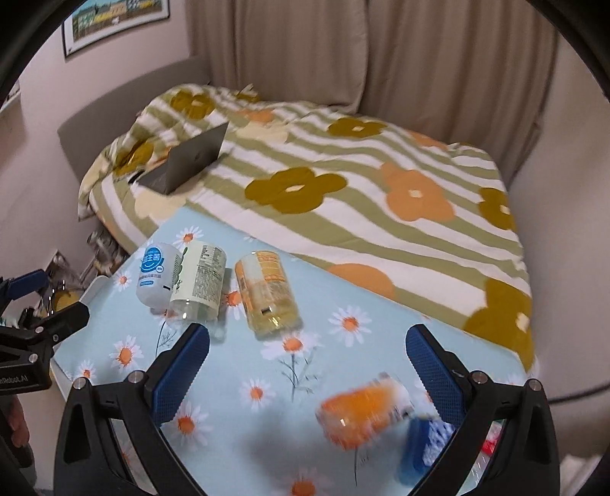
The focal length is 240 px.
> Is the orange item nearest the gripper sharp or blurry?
Blurry
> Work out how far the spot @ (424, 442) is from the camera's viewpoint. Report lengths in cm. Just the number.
15.5
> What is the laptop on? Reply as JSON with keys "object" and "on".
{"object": "laptop", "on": "bed"}
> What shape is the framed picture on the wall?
Rectangular
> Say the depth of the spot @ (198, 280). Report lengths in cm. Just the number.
24.6
